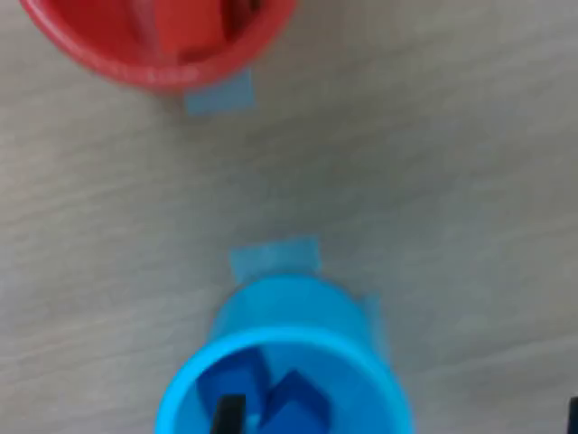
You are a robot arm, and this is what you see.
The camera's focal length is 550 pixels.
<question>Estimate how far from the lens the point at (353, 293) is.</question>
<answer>approx. 0.276 m</answer>
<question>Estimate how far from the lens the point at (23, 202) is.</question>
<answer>approx. 0.267 m</answer>
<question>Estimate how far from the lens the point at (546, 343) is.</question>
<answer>approx. 0.281 m</answer>
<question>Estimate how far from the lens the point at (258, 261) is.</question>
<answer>approx. 0.273 m</answer>
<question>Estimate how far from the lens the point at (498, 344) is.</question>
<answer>approx. 0.282 m</answer>
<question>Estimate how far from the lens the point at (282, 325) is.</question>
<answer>approx. 0.207 m</answer>
